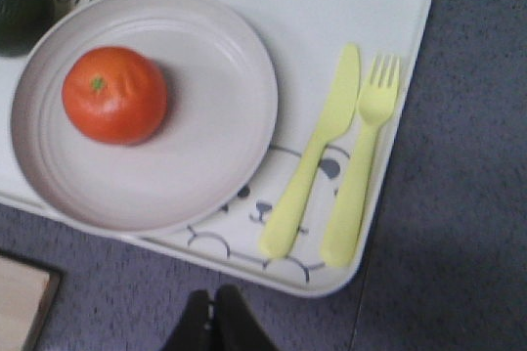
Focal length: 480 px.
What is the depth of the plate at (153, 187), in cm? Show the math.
True size ≈ 19.7 cm
Edge pixels: (12, 109), (276, 116)
Size in pixels = √((276 - 12)² + (116 - 109)²) = 264 px
Distance from the camera = focal length × true size / size in pixels = 480 × 19.7 / 264 = 35.8 cm
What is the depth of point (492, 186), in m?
0.327
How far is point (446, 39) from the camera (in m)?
0.358
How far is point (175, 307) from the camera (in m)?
0.335
